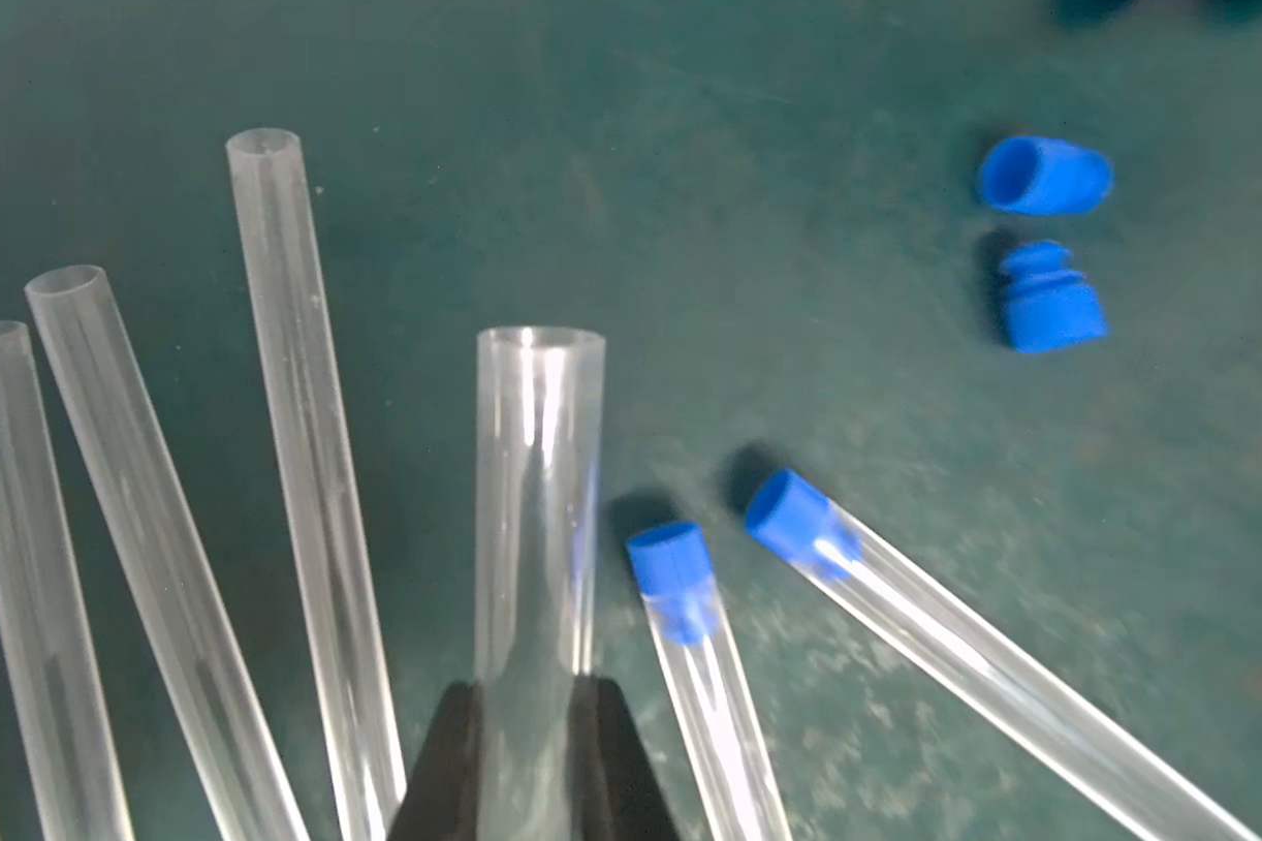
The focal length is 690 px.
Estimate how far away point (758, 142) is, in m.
0.153
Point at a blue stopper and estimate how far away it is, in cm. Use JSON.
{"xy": [1049, 299], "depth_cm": 14.2}
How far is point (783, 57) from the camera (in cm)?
15.4
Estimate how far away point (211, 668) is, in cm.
14.5
